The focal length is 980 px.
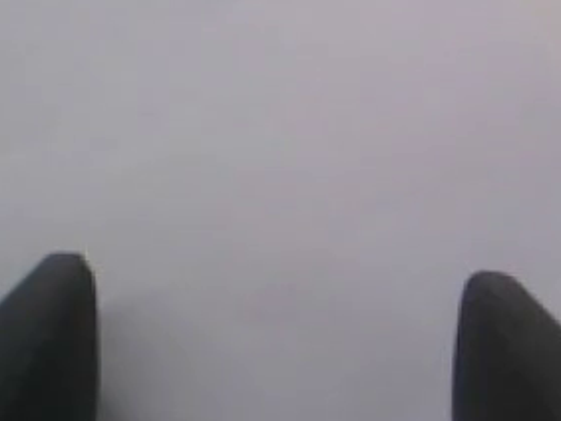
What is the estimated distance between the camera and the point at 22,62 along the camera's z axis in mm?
144

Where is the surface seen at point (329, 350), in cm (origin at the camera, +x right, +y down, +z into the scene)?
(0.7, 1.9, 13.8)

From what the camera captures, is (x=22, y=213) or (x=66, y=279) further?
(x=22, y=213)

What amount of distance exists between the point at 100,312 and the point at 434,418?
1.89 inches

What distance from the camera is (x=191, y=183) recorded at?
142 mm

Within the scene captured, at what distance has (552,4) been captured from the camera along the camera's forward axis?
0.510 feet

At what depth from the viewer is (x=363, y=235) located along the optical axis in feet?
0.468

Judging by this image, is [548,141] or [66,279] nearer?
[66,279]

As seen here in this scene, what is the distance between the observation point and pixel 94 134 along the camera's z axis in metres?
0.142

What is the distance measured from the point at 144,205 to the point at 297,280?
2.4cm

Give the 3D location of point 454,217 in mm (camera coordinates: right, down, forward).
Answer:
(26, 1, 145)

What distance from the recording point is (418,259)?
143 millimetres

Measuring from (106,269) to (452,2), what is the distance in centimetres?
6.8

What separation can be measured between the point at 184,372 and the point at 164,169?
0.029 m

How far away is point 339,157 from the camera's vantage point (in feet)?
0.476

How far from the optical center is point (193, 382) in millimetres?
135

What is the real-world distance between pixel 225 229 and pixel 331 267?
0.016m

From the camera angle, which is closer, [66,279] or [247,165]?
[66,279]

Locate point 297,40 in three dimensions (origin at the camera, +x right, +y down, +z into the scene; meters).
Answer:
(0.003, -0.026, 0.149)

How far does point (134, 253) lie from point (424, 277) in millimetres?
42

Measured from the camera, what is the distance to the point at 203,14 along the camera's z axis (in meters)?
0.149
